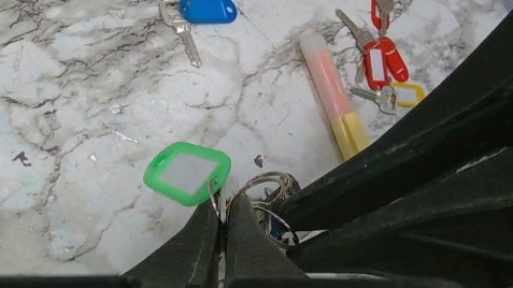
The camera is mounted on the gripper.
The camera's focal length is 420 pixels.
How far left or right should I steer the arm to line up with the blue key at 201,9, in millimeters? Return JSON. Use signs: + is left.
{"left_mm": 26}
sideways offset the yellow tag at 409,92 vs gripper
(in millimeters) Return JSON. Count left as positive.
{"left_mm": -163}
